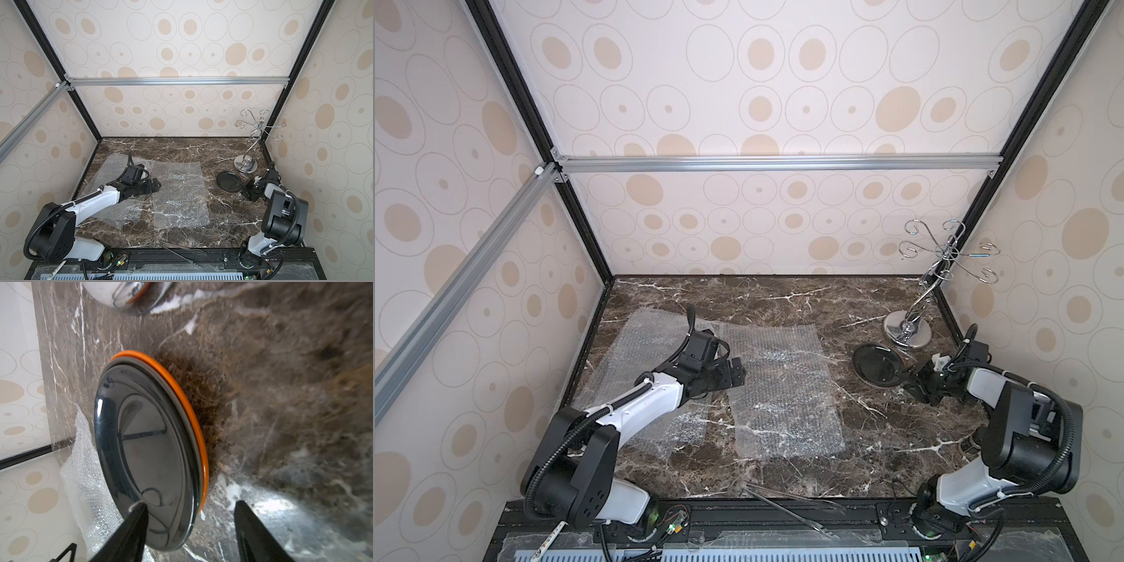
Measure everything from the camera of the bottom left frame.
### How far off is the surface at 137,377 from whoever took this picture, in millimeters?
112 millimeters

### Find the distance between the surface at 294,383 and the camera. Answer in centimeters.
7.2 centimeters

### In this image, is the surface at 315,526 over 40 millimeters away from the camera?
yes

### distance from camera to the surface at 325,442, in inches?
2.8 inches

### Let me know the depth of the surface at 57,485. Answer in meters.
0.808 meters

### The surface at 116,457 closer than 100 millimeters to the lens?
no

